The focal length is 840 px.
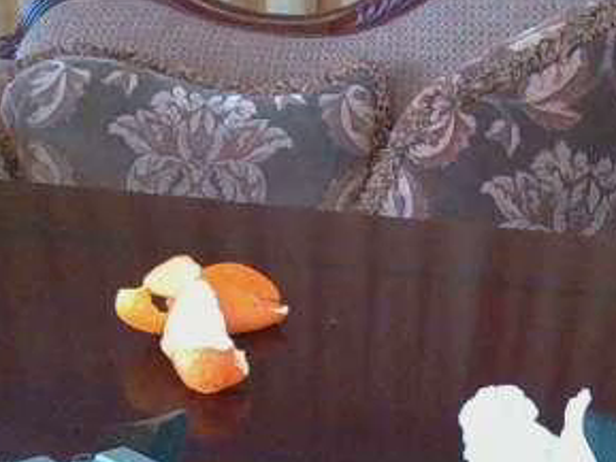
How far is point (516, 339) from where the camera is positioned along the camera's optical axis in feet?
1.212

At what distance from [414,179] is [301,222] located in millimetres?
917

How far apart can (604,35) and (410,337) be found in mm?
1065

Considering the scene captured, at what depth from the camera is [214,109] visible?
1505 mm

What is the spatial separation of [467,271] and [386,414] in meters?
0.128

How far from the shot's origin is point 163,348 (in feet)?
1.157

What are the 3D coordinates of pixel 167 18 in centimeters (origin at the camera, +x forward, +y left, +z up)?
(168.0, 27.8, 42.5)

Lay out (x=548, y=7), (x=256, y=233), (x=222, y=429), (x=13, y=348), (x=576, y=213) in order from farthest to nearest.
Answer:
(x=548, y=7) > (x=576, y=213) > (x=256, y=233) > (x=13, y=348) > (x=222, y=429)

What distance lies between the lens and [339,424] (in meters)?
0.318

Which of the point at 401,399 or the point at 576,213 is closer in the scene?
the point at 401,399

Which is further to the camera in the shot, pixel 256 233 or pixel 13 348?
pixel 256 233

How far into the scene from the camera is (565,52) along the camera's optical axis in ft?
4.310

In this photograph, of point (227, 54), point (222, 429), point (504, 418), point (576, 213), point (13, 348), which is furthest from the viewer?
point (227, 54)

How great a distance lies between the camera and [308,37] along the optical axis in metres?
1.646

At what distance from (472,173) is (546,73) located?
199mm

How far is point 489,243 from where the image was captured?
46.0cm

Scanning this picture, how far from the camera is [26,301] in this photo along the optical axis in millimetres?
404

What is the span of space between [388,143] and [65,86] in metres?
0.583

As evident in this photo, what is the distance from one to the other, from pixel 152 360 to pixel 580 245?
24.4cm

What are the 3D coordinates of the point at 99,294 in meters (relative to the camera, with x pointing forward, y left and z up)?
(0.411, 0.101, -0.031)

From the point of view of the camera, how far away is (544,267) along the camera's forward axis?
0.434 meters

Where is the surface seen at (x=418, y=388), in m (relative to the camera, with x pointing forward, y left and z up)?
(0.339, -0.045, -0.064)

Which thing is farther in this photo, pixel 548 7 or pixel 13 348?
pixel 548 7
